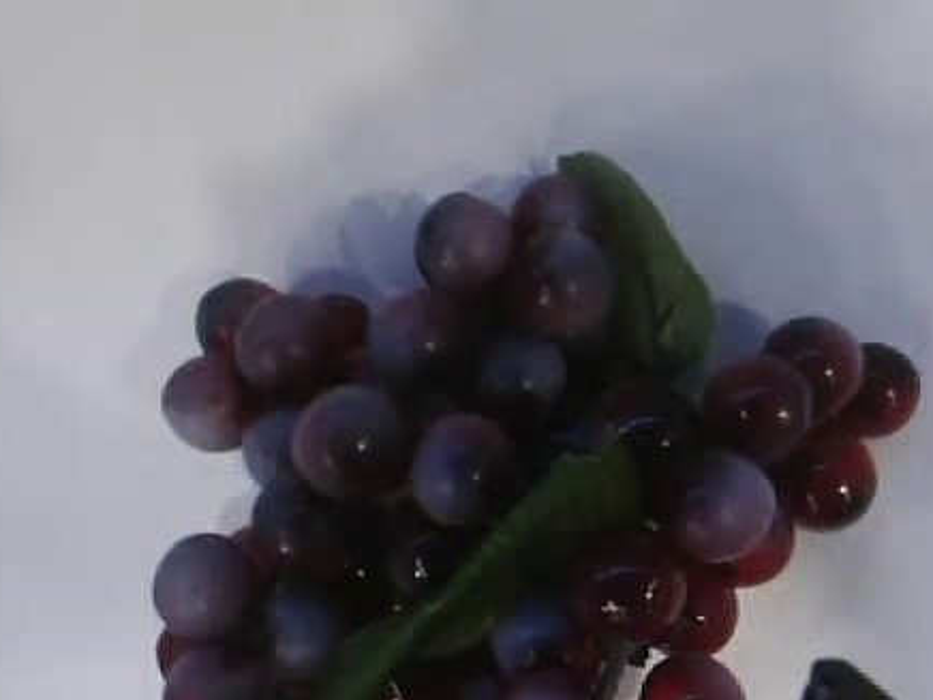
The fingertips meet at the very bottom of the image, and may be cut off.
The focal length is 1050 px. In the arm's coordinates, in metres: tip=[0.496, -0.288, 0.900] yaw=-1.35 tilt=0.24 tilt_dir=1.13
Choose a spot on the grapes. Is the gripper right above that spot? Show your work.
Grapes: pixel (510, 557)
Going straight down, the gripper lands at: (590, 569)
Error right in the image ≈ -0.012 m
Error up in the image ≈ 0.002 m
Image right, in the arm's axes = (cos(yaw), sin(yaw)) = (cos(-1.35), sin(-1.35)) = (0.219, -0.976)
Image up, in the arm's axes = (-sin(yaw), cos(yaw)) = (0.976, 0.219)
Move = error right · image right + error up · image up = -0.012 · (0.219, -0.976) + 0.002 · (0.976, 0.219) = (-0.001, 0.012) m
Target = tip + move = (0.496, -0.288) + (-0.001, 0.012) = (0.495, -0.276) m
Distance to move = √((-0.001)² + 0.012²) = 0.012 m
Lined up (within 0.02 m)? 0.012 < 0.02, so yes
